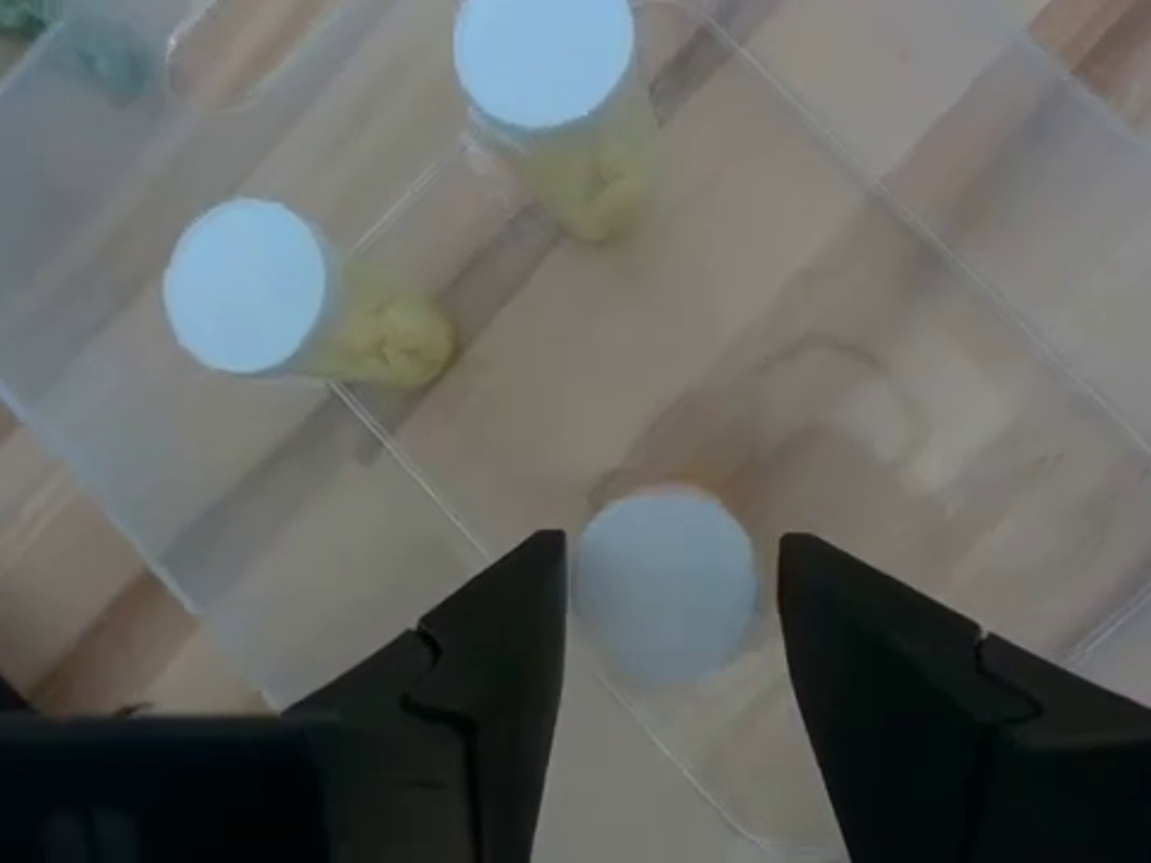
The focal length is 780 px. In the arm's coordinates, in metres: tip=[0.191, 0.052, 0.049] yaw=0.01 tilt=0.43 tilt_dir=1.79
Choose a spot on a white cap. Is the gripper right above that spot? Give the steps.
White cap: at (540, 49)
Where the gripper would land: (684, 575)
Gap right in the image ≈ -0.019 m
Gap up in the image ≈ 0.075 m
Image right, in the arm's axes = (cos(yaw), sin(yaw)) = (cos(0.01), sin(0.01)) = (1.000, 0.010)
Image up, in the arm's axes = (-sin(yaw), cos(yaw)) = (-0.010, 1.000)
Move = gap right × image right + gap up × image up = -0.019 × (1.000, 0.010) + 0.075 × (-0.010, 1.000) = (-0.020, 0.075) m
Goal = tip + move = (0.191, 0.052) + (-0.020, 0.075) = (0.171, 0.127) m
Distance to move = √((-0.020)² + 0.075²) = 0.078 m
Lined up (within 0.02 m)? 0.078 ≥ 0.02, so no
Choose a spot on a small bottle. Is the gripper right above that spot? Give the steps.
Small bottle: at (284, 308)
Where the gripper would land: (684, 575)
Gap right in the image ≈ -0.059 m
Gap up in the image ≈ 0.039 m
Image right, in the arm's axes = (cos(yaw), sin(yaw)) = (cos(0.01), sin(0.01)) = (1.000, 0.010)
Image up, in the arm's axes = (-sin(yaw), cos(yaw)) = (-0.010, 1.000)
Move = gap right × image right + gap up × image up = -0.059 × (1.000, 0.010) + 0.039 × (-0.010, 1.000) = (-0.059, 0.038) m
Goal = tip + move = (0.191, 0.052) + (-0.059, 0.038) = (0.132, 0.090) m
Distance to move = √((-0.059)² + 0.038²) = 0.070 m
Lined up (within 0.02 m)? 0.070 ≥ 0.02, so no
